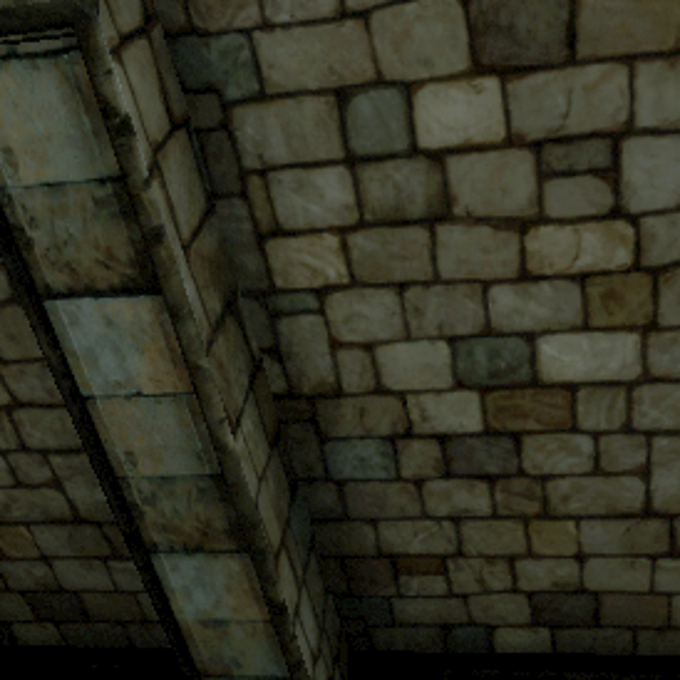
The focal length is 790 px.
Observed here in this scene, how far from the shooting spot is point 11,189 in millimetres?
3333

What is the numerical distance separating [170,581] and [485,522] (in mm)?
1929

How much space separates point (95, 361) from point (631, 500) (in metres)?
3.20

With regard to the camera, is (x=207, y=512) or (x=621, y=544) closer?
(x=207, y=512)

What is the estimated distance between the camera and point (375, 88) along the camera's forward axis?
11.4ft

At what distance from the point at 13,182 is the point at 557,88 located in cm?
235

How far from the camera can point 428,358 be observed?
14.6 feet

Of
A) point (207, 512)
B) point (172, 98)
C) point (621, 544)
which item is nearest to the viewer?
point (172, 98)

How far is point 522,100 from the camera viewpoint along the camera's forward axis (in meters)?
3.39

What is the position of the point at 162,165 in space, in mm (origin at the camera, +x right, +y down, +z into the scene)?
(-771, -789, 3456)

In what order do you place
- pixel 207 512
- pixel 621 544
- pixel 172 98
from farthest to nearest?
pixel 621 544 > pixel 207 512 > pixel 172 98

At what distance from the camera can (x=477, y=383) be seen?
4504mm

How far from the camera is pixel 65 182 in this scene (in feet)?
10.7

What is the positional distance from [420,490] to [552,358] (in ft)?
4.37

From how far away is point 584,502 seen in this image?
4.97m

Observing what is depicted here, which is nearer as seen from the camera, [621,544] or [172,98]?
[172,98]

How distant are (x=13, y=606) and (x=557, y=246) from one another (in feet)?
16.9

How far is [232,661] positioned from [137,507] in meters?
1.31

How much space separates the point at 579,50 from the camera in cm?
320

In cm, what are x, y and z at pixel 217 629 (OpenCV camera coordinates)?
(-68, 160, 498)

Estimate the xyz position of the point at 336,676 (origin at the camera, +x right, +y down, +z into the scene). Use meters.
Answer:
(0.00, 2.26, 6.00)

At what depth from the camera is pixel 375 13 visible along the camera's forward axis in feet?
10.7
